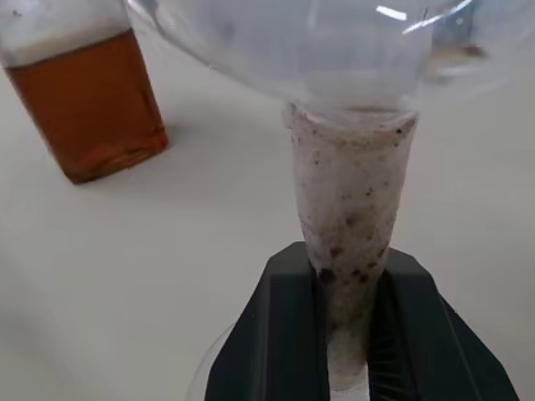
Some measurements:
1. After mirroring the image left-to-right, which would appear higher, the drink or the bottle at column 54, row 22?
The bottle.
2. Which side of the bottle at column 54, row 22 do I nudge, right or left, so it ends up farther from the middle of the image?
Right.
